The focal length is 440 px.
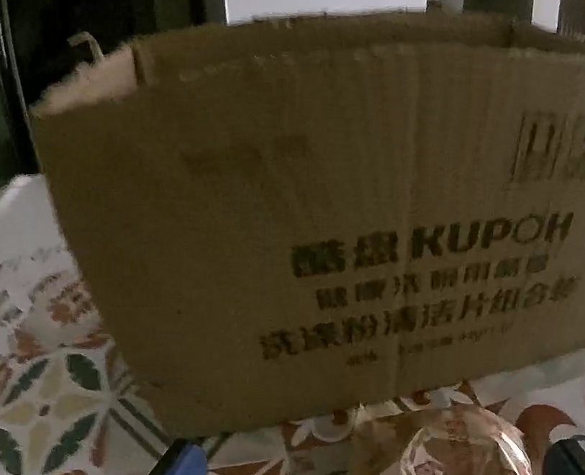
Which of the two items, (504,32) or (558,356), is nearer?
(558,356)

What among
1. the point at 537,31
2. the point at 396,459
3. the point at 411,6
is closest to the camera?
the point at 396,459

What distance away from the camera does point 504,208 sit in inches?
5.23

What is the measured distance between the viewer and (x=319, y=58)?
0.10 m

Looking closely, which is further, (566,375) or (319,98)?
(566,375)

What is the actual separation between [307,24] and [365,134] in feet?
0.47

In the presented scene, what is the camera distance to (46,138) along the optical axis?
10.2 centimetres

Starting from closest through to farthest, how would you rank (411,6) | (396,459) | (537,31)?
(396,459) → (537,31) → (411,6)

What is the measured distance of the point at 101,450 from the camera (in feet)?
0.60

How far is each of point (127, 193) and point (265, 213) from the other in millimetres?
39

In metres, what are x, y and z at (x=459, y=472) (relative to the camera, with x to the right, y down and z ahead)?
(0.052, 0.075, 0.119)

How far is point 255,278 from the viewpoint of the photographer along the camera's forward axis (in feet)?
0.45

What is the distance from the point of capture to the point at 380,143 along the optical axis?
0.381ft

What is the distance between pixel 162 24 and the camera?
1319 millimetres

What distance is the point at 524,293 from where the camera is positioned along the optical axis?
0.16 m

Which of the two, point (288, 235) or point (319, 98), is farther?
point (288, 235)

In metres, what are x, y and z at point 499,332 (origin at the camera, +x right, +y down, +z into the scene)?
(0.087, 0.038, 0.169)

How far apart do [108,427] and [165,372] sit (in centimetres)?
7.6

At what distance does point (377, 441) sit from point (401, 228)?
7.7cm

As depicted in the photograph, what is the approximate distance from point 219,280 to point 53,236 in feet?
1.08

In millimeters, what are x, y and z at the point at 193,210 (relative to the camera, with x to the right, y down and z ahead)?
(-27, -8, 120)

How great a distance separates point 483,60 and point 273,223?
74 millimetres

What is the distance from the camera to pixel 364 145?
11.6cm
